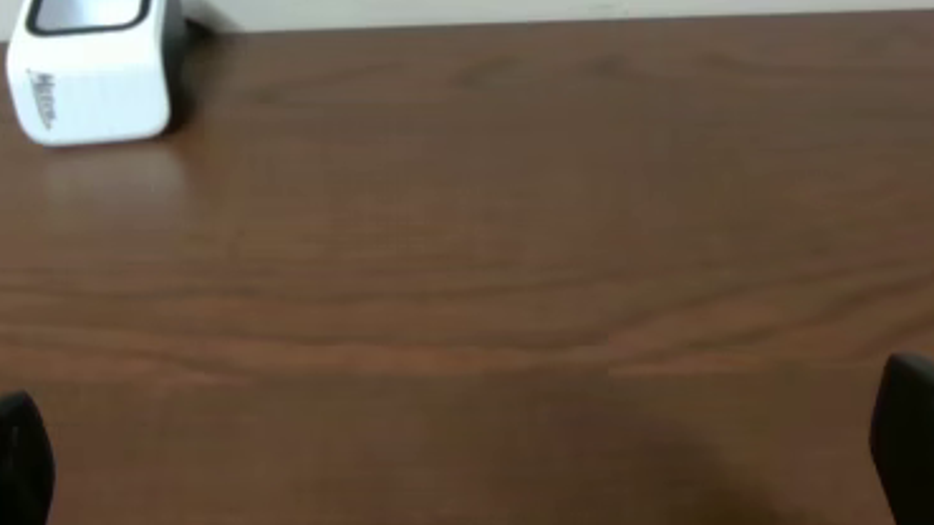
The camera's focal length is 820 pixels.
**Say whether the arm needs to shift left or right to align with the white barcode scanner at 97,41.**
left

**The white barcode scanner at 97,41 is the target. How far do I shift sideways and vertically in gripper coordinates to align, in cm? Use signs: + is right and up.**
(-19.6, -6.4)

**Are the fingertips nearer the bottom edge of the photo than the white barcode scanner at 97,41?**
yes

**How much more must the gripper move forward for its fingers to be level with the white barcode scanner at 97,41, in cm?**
37.1

